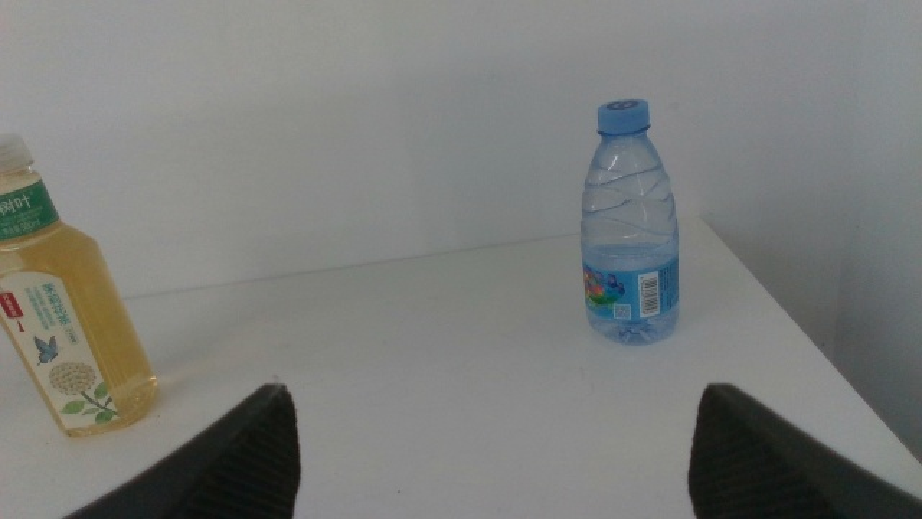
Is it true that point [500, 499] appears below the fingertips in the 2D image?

Yes.

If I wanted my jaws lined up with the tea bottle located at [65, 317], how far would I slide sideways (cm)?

Left 26.3 centimetres.

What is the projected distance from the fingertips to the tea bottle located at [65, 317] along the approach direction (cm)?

28.2 centimetres.

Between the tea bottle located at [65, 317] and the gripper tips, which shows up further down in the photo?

The gripper tips.

